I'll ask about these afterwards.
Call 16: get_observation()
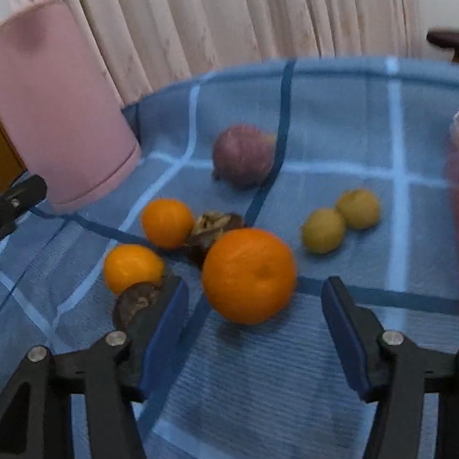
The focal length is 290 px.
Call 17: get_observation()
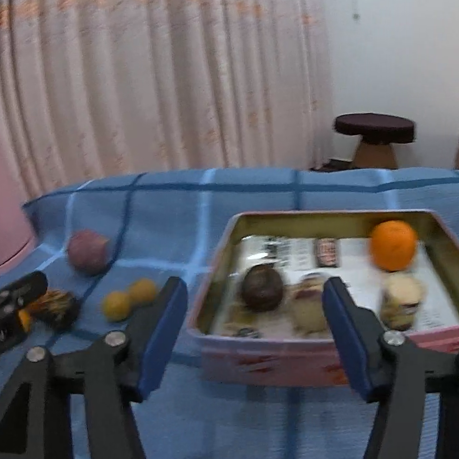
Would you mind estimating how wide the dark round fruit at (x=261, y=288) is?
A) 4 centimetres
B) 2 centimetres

A

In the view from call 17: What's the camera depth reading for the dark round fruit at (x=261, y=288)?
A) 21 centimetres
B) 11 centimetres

A

